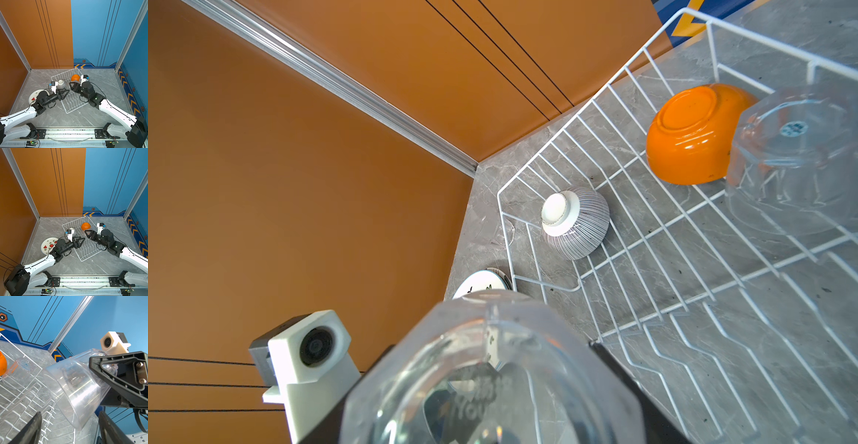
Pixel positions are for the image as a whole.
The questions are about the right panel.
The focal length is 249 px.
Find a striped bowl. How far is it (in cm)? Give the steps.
Position in the image: (574, 223)
Opposite edges: (545, 233), (608, 211)
Apparent size = √((608 − 545)² + (233 − 211)²) = 67 px
Physical size ≈ 9.5 cm
Distance from the camera = focal length × physical size / apparent size = 249 × 9.5 / 67 = 35.3 cm
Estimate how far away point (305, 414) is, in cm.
14.5
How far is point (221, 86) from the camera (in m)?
0.528
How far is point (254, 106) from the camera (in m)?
0.557
